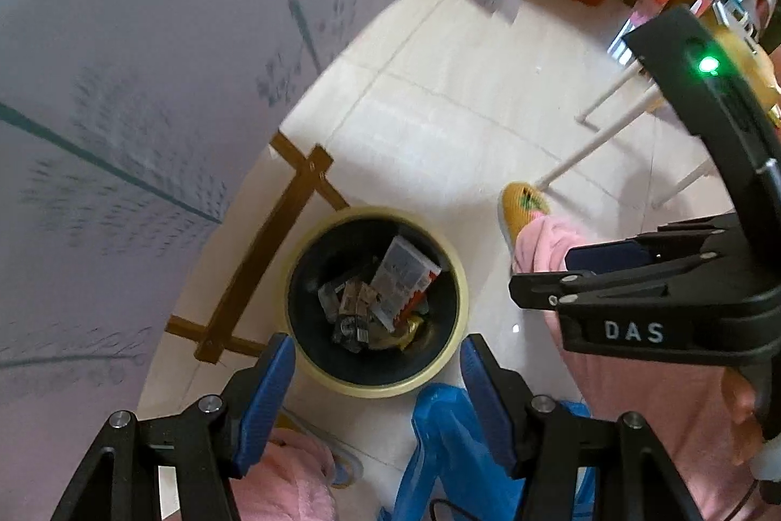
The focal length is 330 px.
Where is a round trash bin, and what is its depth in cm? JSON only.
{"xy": [356, 235], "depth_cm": 54.8}
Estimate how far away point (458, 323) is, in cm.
44.2
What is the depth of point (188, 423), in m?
0.065
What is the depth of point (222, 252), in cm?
77.7
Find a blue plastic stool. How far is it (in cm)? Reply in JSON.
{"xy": [452, 451], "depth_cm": 48.5}
